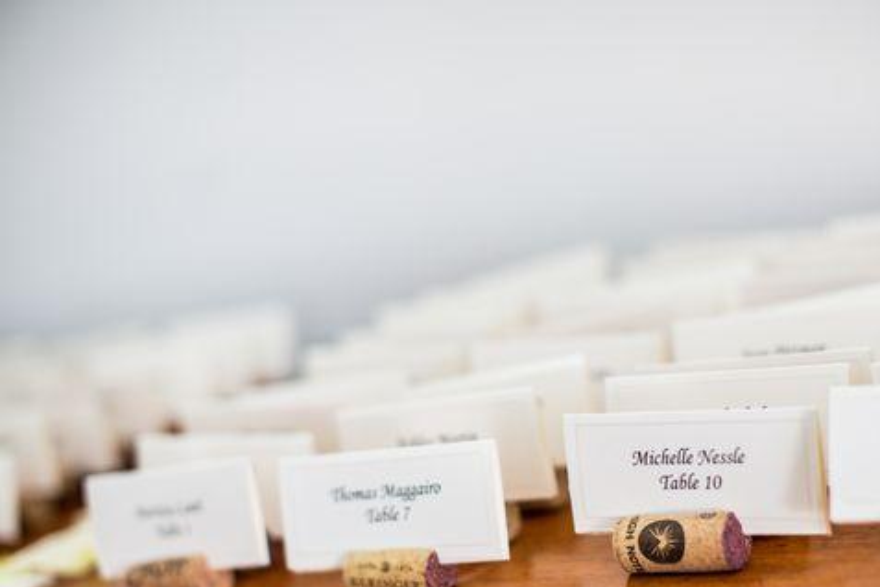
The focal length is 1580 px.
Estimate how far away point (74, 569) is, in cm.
69.3
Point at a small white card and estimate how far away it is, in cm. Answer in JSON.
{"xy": [698, 467], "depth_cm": 52.4}
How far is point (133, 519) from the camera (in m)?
0.62
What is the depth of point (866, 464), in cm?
49.9
